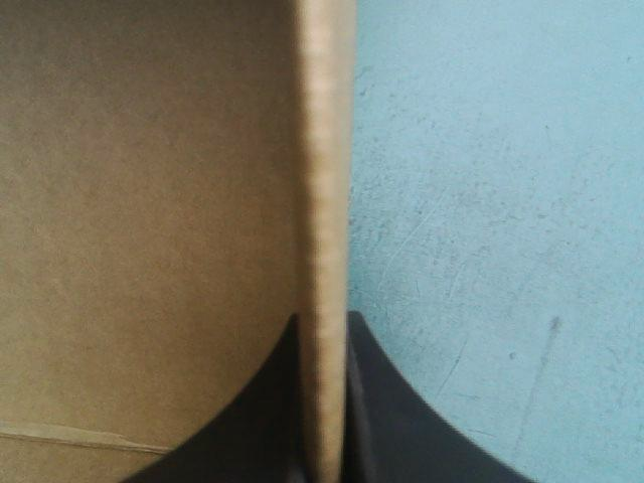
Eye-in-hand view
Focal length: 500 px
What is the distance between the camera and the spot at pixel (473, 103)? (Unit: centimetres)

Roughly 38.7 cm.

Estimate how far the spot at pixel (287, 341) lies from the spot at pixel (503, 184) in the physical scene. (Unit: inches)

Roughly 12.1 in.

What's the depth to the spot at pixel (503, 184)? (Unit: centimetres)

Roughly 37.0 cm.

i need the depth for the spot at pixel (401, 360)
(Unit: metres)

Roughly 0.345 m.

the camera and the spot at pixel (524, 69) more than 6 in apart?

Yes.

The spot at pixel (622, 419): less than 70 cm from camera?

Yes.

